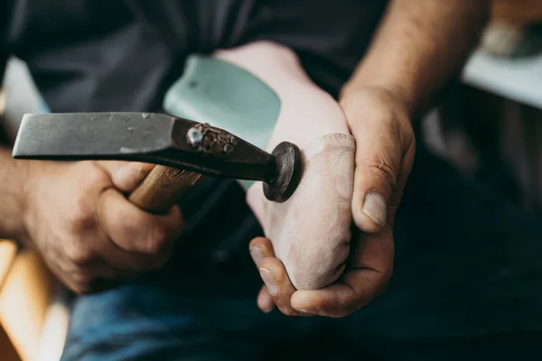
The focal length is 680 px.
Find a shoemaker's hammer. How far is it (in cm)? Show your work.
Position in the image: (159, 148)
Edges: (18, 132), (300, 172)
Span in the image = √((300 - 18)² + (172 - 132)²) = 285 px
Actual span ≈ 14.0 cm
Depth = focal length × actual span / span in the image = 680 × 14.0 / 285 = 33.4 cm
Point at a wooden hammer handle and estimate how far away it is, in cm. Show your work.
Position in the image: (163, 189)
Edges: (132, 202), (198, 173)
Span in the image = √((198 - 132)² + (202 - 173)²) = 72 px
Actual span ≈ 4.2 cm
Depth = focal length × actual span / span in the image = 680 × 4.2 / 72 = 39.7 cm
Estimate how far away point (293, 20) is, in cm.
49.1
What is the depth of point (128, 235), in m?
0.41
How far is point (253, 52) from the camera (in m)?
0.48
